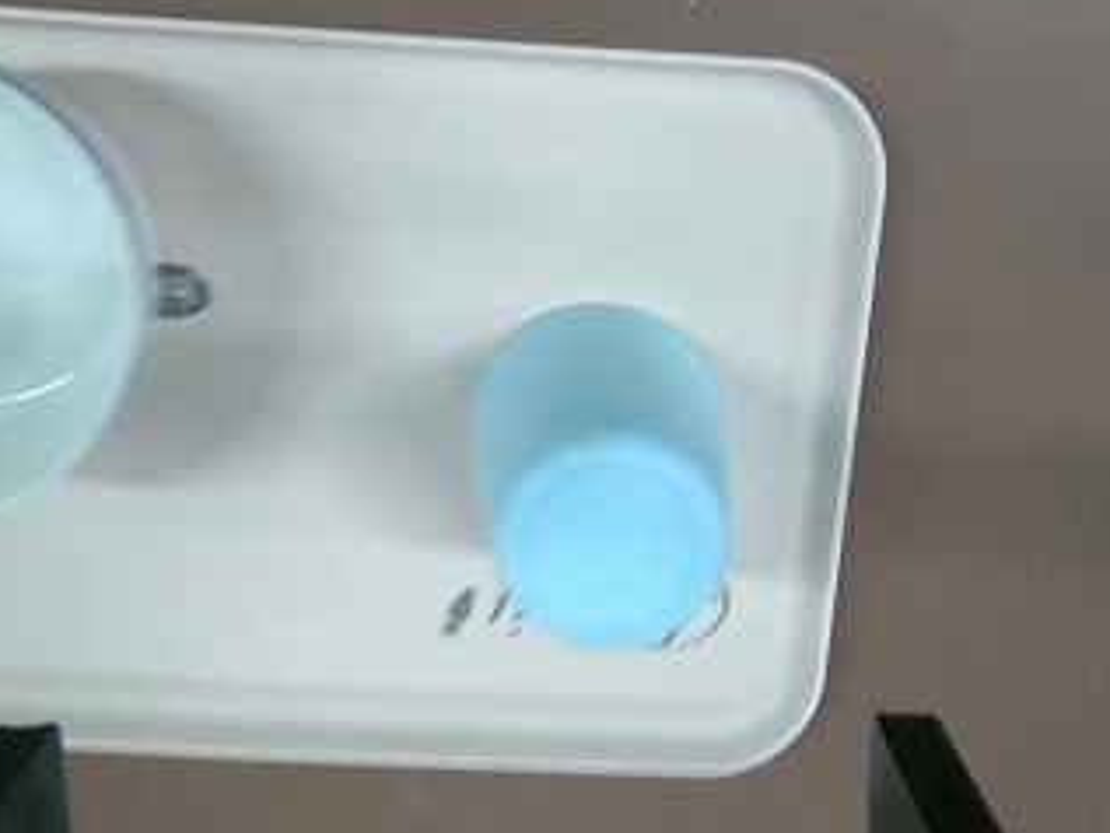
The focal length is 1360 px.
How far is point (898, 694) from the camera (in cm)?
42.4
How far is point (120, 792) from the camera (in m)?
0.420
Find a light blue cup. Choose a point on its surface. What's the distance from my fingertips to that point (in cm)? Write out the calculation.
Where the fingertips would meet: pixel (475, 745), depth: about 16.4 cm
Light blue cup: pixel (600, 460), depth: about 31.7 cm
Forward = object depth - fingertip depth = 31.7 - 16.4 = 15.3 cm
Right of the fingertips: about 2.0 cm
Down from the fingertips: about -0.9 cm
Distance = sqrt(forward^2 + right^2 + down^2) = sqrt(15.3^2 + 2.0^2 + (-0.9)^2) = 15.5 cm
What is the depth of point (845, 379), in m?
0.399
